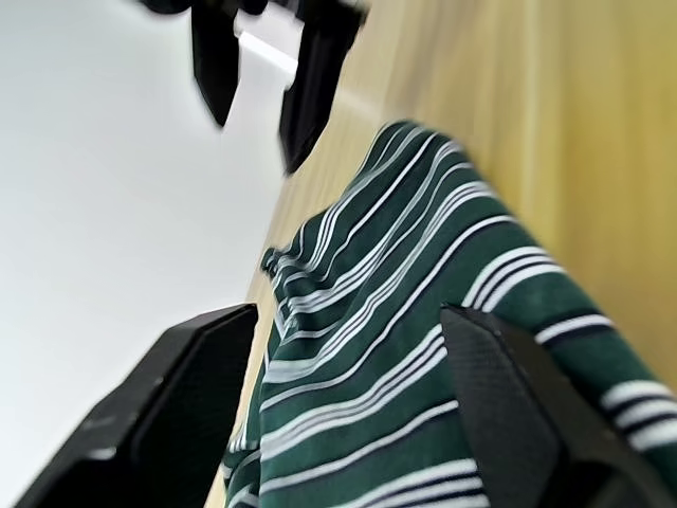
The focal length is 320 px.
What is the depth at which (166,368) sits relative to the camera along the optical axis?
0.198ft

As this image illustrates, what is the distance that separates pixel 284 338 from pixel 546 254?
18.7 centimetres

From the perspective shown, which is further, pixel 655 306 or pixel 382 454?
pixel 382 454

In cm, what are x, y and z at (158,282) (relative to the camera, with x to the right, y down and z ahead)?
(-32.4, 1.2, 56.0)

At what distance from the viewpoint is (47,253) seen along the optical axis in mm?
494

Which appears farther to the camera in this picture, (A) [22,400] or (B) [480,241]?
(A) [22,400]

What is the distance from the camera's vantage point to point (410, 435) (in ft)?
0.389

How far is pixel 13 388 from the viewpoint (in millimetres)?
448

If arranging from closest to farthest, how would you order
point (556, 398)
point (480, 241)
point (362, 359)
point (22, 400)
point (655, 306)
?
point (556, 398) < point (655, 306) < point (480, 241) < point (362, 359) < point (22, 400)

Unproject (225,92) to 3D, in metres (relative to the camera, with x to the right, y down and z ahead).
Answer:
(-0.078, -0.122, 0.214)

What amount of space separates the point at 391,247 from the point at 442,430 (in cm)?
9.8

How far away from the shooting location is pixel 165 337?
2.76 inches

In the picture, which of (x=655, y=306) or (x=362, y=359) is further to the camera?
(x=362, y=359)

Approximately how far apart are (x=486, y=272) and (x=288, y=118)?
14.3cm

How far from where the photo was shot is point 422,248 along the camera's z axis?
14.9 cm

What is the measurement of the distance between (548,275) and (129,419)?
10.3cm

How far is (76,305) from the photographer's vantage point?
49.9 centimetres

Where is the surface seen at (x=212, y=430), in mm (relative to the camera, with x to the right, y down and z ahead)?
(-29, 35, 72)

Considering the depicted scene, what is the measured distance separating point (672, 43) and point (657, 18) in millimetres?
13

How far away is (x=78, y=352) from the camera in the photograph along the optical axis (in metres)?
0.490

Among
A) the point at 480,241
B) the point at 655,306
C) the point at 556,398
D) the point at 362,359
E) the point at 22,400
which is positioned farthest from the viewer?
the point at 22,400

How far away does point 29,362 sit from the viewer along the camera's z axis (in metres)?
0.462

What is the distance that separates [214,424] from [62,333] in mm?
575
